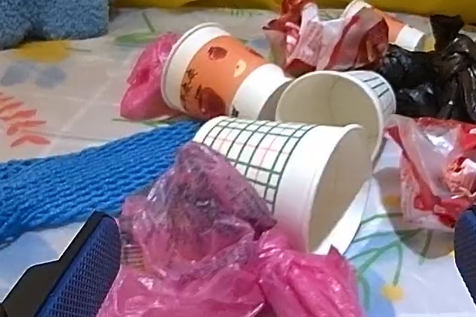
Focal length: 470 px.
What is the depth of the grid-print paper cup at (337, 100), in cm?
28.1
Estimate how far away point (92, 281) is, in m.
0.092
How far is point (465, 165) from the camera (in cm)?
24.0
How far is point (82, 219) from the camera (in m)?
0.219
